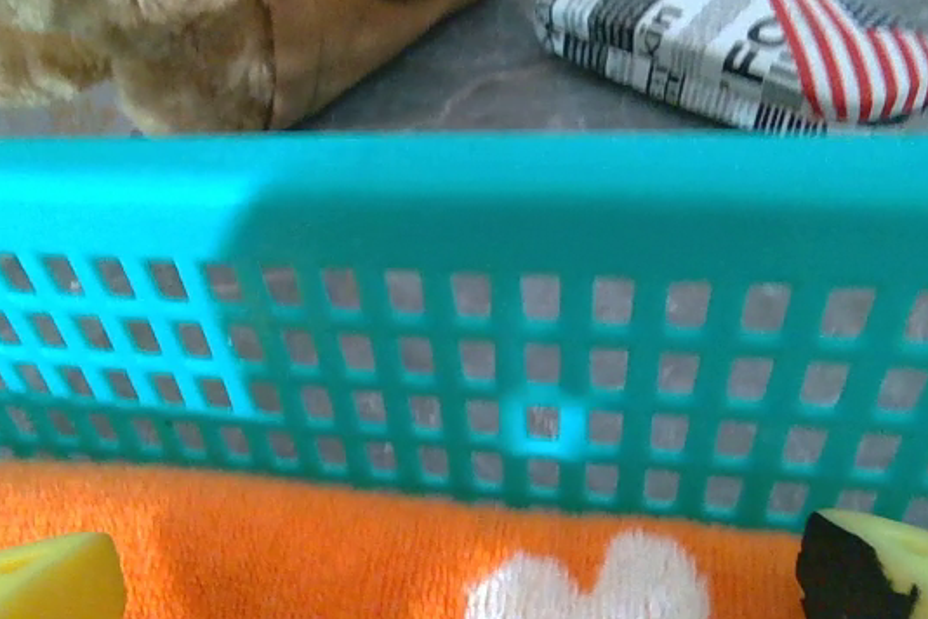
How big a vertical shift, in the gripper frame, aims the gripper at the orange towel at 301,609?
1.7 cm down
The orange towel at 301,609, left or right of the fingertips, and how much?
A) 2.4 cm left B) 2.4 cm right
A) 2.4 cm left
